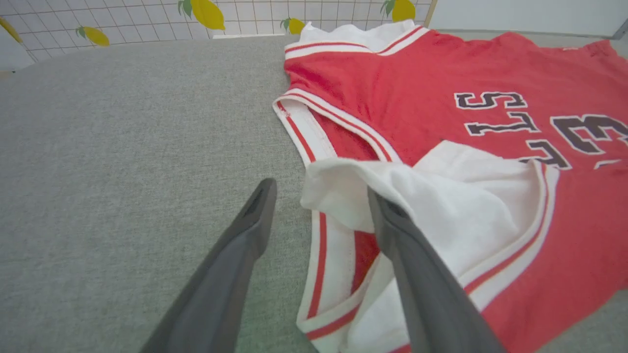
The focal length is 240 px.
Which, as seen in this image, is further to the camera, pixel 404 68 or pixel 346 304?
pixel 404 68

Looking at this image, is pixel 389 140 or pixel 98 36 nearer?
pixel 389 140

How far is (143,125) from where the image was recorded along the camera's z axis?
0.175m

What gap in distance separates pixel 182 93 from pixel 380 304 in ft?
0.680

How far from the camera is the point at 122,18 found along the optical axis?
0.640 meters

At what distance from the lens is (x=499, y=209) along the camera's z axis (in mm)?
116

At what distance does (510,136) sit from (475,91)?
55 millimetres

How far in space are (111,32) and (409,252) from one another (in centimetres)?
94.8

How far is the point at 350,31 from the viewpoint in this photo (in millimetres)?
291

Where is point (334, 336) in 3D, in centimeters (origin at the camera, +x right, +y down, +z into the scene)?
(0.9, 7.3, 10.1)

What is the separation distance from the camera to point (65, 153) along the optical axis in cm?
16.1

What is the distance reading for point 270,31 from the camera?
722 millimetres

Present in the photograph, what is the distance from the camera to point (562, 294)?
0.354 feet

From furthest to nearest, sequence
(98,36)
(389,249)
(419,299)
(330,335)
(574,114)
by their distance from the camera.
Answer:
(98,36) → (574,114) → (330,335) → (389,249) → (419,299)

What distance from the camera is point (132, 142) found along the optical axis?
165 mm

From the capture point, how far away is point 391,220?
80 mm

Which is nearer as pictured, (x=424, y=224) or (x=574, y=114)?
(x=424, y=224)

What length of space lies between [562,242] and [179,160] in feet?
0.761

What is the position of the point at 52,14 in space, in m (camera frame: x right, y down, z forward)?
(-0.711, -0.418, 0.597)

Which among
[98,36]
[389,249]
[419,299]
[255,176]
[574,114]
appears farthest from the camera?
[98,36]

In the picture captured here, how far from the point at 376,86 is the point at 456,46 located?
0.412 feet

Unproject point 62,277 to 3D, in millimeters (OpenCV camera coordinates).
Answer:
(-128, 56, 114)

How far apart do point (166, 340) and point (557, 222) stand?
18.8cm
